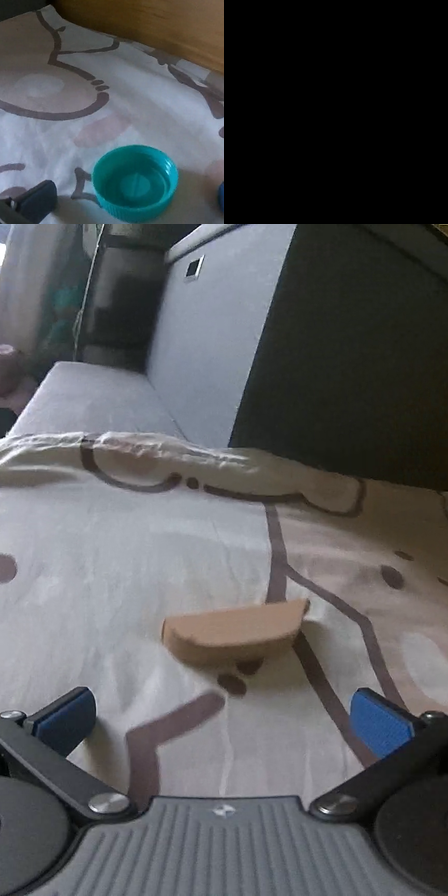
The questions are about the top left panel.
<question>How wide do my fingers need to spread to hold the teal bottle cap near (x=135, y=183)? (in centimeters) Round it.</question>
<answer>5 cm wide.</answer>
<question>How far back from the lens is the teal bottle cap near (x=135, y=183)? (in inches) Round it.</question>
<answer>Its depth is about 6 in.</answer>
